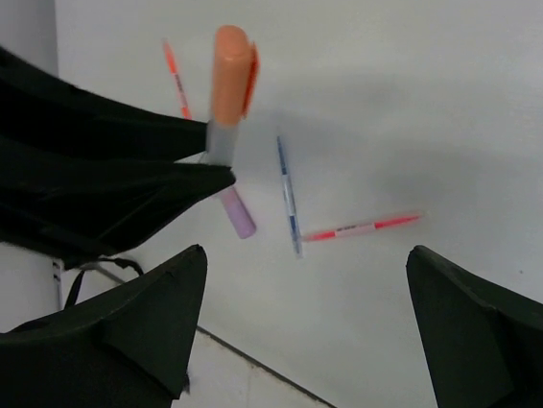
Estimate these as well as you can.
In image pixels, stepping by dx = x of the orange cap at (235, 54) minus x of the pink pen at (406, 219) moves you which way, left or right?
Left
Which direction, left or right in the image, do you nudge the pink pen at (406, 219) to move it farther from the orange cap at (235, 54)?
Right
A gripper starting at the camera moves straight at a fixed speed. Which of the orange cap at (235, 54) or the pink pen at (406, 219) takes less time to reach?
The orange cap
